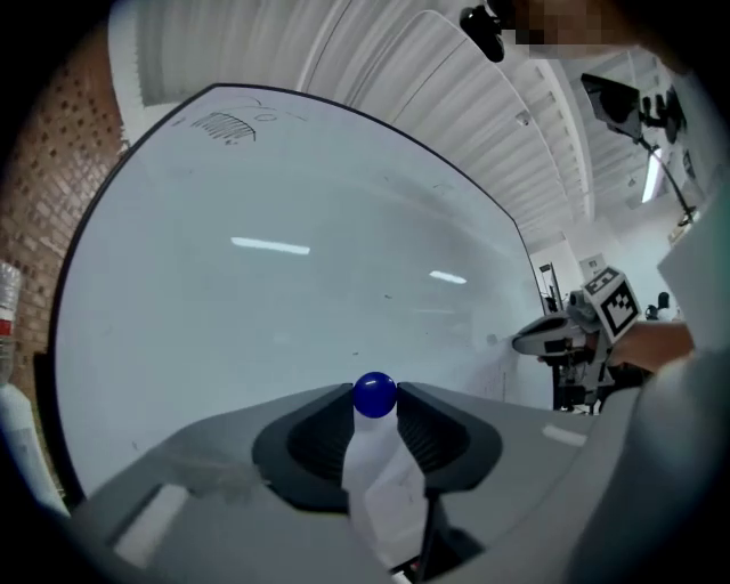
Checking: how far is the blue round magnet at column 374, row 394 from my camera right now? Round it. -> ~0.11 m.
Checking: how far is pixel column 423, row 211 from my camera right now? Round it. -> ~0.26 m.
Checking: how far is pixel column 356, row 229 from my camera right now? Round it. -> ~0.19 m.
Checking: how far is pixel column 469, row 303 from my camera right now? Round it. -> ~0.25 m.
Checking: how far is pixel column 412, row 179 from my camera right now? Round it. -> ~0.28 m.
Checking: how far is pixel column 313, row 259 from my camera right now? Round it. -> ~0.15 m.
